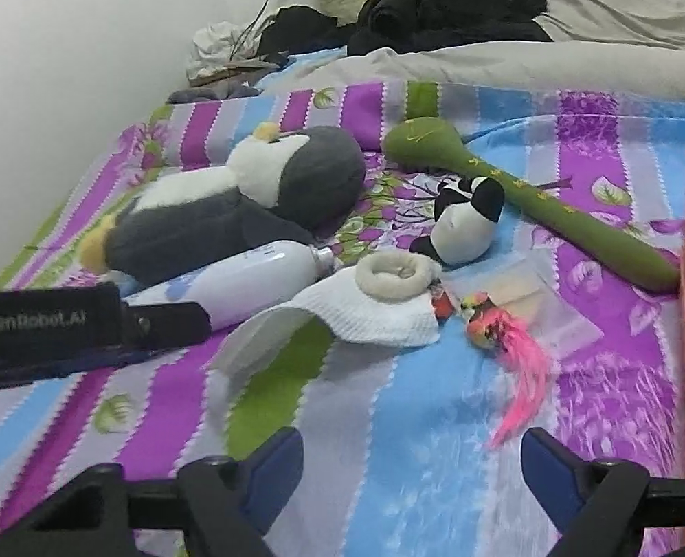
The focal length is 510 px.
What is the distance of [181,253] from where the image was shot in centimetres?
48.6

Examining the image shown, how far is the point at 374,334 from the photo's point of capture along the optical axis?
1.190 ft

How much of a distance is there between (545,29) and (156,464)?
1019 mm

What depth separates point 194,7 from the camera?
1.798 m

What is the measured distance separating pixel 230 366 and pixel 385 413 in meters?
0.120

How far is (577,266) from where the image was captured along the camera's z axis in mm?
397

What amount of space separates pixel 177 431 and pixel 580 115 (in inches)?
22.96

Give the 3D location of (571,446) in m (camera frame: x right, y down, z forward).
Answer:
(0.127, 0.094, 0.255)

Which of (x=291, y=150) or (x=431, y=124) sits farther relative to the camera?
(x=431, y=124)

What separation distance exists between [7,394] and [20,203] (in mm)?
969

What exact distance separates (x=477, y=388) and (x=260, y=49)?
1.796 meters

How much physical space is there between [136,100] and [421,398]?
5.395 feet

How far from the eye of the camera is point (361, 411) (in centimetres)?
32.3

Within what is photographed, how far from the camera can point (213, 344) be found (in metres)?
0.445

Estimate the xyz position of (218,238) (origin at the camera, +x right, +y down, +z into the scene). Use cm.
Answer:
(-12.5, -4.1, 50.3)

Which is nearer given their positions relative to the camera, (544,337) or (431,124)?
(544,337)

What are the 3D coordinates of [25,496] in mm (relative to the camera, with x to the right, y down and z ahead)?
(-268, 169, 332)

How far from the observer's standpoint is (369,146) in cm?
72.0

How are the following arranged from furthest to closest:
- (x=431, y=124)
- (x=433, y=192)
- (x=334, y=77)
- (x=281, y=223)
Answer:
(x=334, y=77) → (x=431, y=124) → (x=433, y=192) → (x=281, y=223)

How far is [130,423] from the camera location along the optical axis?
381 millimetres

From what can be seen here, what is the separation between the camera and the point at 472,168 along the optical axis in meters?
0.548

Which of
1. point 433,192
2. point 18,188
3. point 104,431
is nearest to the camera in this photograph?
point 104,431

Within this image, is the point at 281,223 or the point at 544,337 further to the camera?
the point at 281,223
